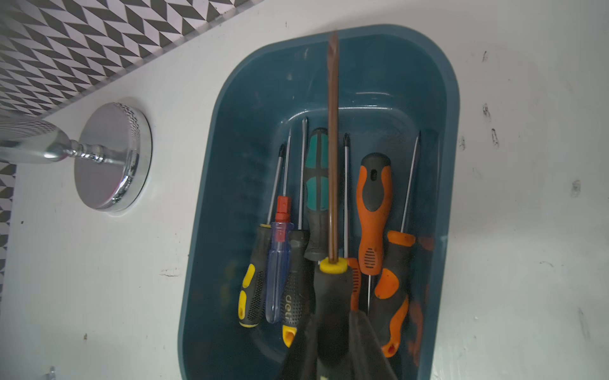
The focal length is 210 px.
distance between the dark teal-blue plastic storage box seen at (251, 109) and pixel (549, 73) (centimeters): 22.1
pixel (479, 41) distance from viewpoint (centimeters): 16.6
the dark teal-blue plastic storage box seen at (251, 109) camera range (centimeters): 18.4
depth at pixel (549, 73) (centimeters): 14.7
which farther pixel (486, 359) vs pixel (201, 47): pixel (201, 47)
